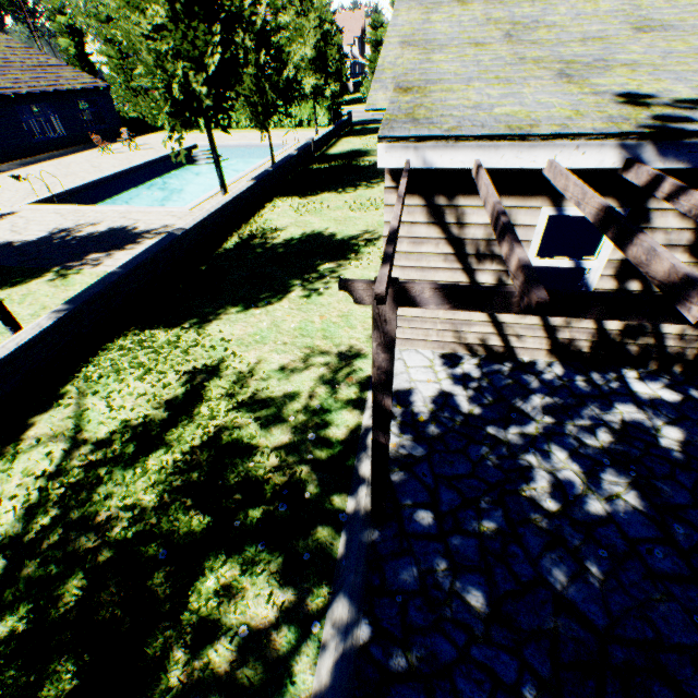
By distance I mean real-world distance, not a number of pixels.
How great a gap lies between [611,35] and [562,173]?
21.7 feet

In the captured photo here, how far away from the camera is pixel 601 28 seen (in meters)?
7.32

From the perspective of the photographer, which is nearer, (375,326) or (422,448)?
(375,326)

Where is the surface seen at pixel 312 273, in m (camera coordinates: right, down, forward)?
(-0.94, -1.95, 8.98)

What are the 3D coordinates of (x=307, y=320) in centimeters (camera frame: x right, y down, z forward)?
(-88, -61, 733)

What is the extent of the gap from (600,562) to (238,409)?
482cm

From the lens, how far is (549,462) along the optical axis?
455 centimetres

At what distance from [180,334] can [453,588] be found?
630 cm

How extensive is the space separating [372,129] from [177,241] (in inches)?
982

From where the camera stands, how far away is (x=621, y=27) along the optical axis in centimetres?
726

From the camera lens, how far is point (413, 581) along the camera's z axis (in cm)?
357

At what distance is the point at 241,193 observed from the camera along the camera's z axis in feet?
40.7

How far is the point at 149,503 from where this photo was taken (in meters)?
4.33

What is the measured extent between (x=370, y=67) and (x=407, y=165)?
47.8 m

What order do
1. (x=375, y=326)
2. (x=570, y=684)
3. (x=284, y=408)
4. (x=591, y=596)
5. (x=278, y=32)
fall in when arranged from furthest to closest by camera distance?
1. (x=278, y=32)
2. (x=284, y=408)
3. (x=591, y=596)
4. (x=570, y=684)
5. (x=375, y=326)

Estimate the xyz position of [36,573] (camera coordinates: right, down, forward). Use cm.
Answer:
(-337, 242, 377)

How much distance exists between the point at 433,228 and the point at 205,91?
32.4 feet

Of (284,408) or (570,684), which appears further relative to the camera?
(284,408)

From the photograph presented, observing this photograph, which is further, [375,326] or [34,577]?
[34,577]

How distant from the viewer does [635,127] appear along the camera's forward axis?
145 inches

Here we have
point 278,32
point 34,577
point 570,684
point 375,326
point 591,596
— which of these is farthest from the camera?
point 278,32

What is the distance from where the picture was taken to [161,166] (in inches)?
883

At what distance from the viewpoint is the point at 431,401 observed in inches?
214
